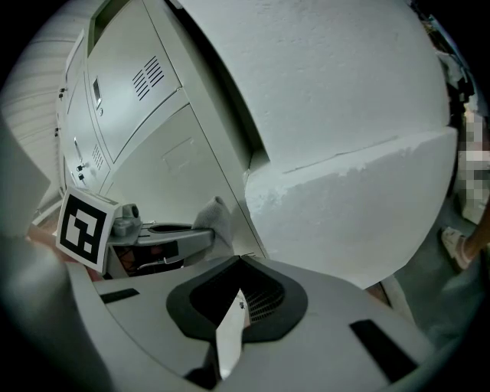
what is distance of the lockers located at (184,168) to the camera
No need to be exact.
7 inches
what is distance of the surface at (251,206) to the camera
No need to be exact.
5 inches
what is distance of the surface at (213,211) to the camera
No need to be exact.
6 inches
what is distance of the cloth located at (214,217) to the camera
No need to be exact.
6 inches
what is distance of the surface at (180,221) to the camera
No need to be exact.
9 inches
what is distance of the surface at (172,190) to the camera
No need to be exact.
8 inches
